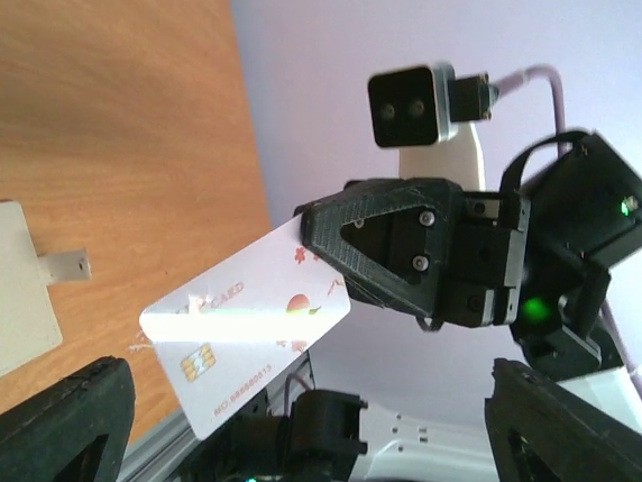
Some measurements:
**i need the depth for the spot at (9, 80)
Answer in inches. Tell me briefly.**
11.9 inches.

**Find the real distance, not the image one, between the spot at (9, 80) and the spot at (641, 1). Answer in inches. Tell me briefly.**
Best guess: 31.2 inches.

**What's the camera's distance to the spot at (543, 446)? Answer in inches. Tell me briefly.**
Approximately 3.2 inches.

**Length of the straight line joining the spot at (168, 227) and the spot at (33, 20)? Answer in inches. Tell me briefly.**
About 8.5 inches, straight-line.

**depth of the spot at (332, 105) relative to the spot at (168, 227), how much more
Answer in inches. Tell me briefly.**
Just about 11.5 inches.

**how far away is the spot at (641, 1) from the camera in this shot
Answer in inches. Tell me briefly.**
About 24.9 inches from the camera.

